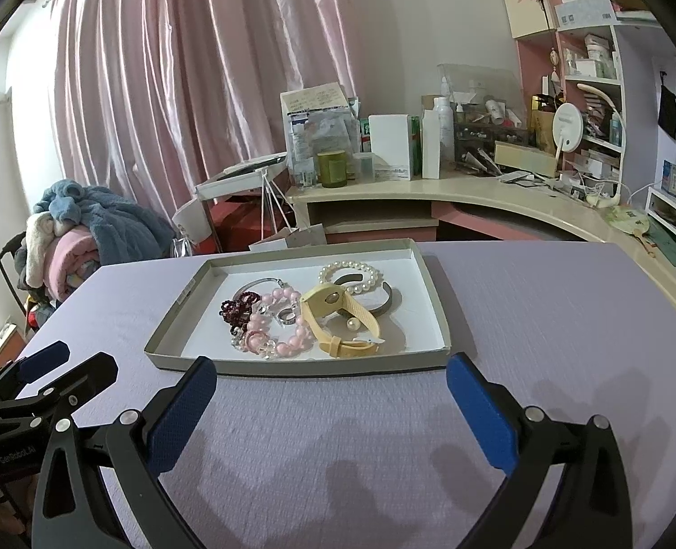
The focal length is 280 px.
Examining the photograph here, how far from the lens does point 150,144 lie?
0.888 metres

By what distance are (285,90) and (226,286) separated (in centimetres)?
86.5

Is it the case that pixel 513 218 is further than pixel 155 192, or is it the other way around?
pixel 155 192

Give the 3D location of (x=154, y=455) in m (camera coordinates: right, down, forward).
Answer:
(-0.052, 0.051, 0.053)

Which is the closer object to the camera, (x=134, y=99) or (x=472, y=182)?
(x=472, y=182)

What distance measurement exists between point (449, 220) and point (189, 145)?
0.962 m

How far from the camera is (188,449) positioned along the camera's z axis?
0.166 m

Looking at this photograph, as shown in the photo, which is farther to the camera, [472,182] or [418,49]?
[418,49]

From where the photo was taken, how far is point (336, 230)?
732 millimetres

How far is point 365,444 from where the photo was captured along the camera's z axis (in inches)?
6.60

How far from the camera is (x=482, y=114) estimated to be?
2.474 feet

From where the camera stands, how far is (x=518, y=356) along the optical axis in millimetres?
205

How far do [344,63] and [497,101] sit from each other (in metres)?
0.577

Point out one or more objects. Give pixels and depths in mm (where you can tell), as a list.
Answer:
- pink bead bracelet (279, 327)
- shallow grey cardboard tray (432, 273)
- silver bangle (261, 283)
- yellow watch (337, 316): 285 mm
- white pearl bracelet (355, 273)
- dark cuff (384, 300): 297 mm

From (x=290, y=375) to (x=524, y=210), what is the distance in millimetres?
599

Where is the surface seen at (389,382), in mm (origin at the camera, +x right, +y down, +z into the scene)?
(42, 87, 210)

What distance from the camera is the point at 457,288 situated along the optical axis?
298 millimetres

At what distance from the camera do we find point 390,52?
763 mm
